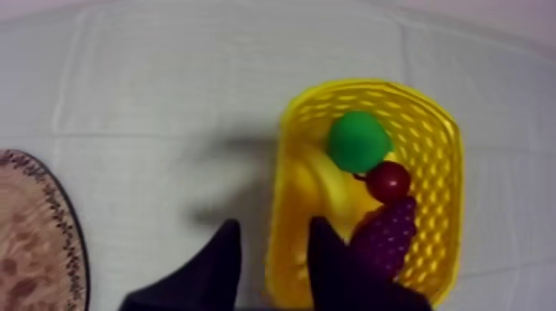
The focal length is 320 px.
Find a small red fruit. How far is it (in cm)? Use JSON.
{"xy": [389, 181], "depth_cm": 32.2}
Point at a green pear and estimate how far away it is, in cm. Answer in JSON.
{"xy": [357, 141], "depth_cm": 31.1}
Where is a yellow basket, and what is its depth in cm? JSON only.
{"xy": [438, 132], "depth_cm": 29.7}
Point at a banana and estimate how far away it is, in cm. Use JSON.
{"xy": [325, 184], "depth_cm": 32.8}
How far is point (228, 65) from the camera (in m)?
0.37
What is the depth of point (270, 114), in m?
0.36
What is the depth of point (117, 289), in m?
0.32
